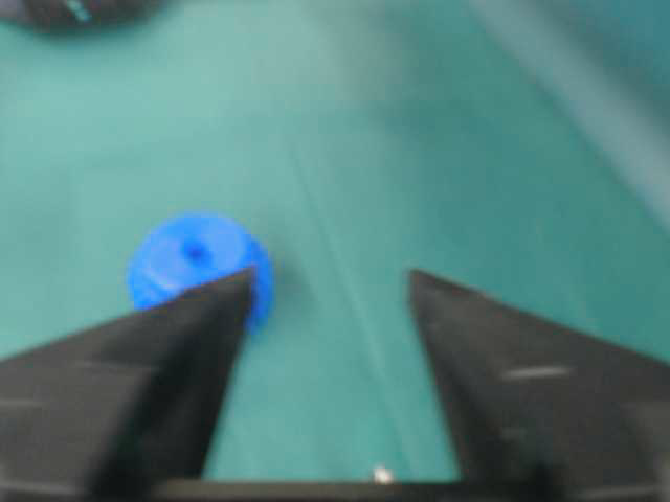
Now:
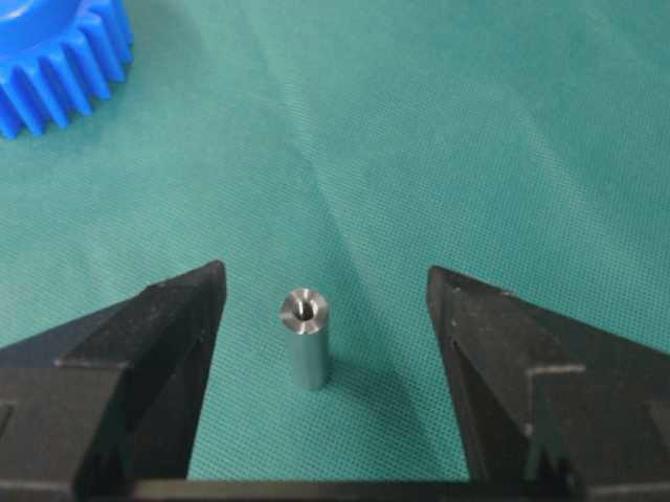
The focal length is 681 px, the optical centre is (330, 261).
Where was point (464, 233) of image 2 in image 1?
hidden
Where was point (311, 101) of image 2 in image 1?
[386, 349]
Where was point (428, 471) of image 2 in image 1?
out of view
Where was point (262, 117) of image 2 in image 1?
[353, 356]
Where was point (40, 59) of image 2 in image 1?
hidden
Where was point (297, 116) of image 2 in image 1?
[377, 358]
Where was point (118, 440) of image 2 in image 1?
on the gripper
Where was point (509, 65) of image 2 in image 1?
hidden
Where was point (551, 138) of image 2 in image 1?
hidden
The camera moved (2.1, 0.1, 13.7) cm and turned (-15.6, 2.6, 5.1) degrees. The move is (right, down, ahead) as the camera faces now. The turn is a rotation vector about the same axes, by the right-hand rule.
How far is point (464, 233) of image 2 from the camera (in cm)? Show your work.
Match in image 1: hidden, so can't triangulate
Depth by eye ~ 22.6 cm
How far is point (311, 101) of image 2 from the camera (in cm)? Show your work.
Match in image 1: (386, 349)
Lens distortion: small
With the camera's turn undone = (386, 349) rotated by (15.6, -2.6, -5.1) degrees = (354, 159)
Shift in y = 159 - 101 = 58 px
Pixels from centre = 159 - 261 = -102 px
Depth = (focal length * move down - pixels from centre * move ahead) / shift = (681 * 0.1 - (-102) * 13.7) / 58 = (68.1 - (-1397.4)) / 58 = 1465.5 / 58 = 25.3 cm
